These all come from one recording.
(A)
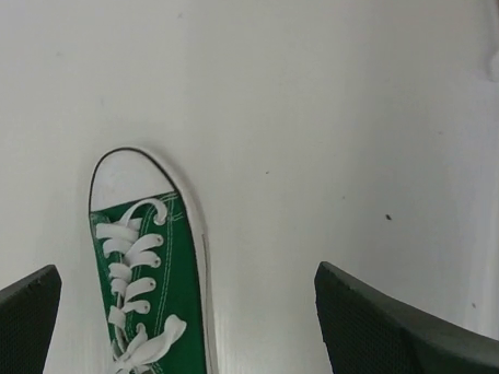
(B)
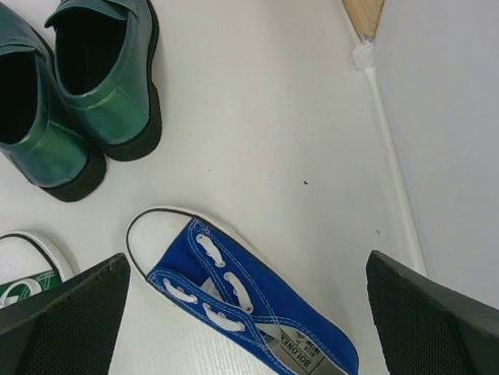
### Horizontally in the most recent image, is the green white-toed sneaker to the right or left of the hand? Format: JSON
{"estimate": "left"}

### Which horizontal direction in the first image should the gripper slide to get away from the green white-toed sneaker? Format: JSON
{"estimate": "right"}

